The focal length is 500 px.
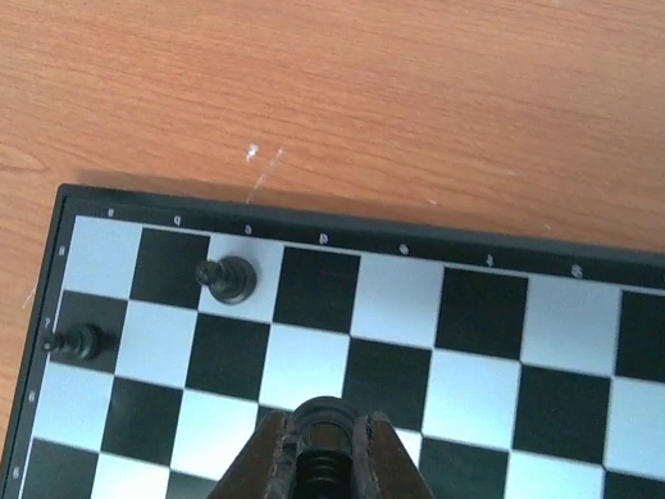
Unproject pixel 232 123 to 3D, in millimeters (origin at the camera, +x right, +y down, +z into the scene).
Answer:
(-46, -58, 232)

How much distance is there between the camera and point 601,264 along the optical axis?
184 mm

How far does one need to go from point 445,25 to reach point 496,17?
2.2 cm

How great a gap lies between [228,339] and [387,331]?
63 millimetres

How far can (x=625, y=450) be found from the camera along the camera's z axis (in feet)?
0.568

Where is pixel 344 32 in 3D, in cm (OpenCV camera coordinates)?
(0.5, -9.9, 23.1)

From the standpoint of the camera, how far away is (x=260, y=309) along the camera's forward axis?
0.653ft

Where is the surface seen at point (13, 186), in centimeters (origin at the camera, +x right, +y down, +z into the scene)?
(-15.8, -3.1, 24.4)

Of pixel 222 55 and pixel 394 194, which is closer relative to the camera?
pixel 394 194

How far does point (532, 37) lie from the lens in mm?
218

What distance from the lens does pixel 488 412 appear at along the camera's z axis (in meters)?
0.181

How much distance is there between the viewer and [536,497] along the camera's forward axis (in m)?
0.174

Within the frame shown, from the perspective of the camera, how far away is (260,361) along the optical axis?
196 mm

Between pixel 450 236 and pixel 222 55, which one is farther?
pixel 222 55

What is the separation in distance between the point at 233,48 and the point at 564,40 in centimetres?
14.7

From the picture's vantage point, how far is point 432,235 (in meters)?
0.194

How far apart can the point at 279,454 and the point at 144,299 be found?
0.154m

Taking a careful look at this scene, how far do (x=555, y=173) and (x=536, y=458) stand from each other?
0.364ft

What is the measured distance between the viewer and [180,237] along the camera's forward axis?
0.209m

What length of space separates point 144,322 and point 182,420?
43mm

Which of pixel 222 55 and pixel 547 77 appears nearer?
pixel 547 77
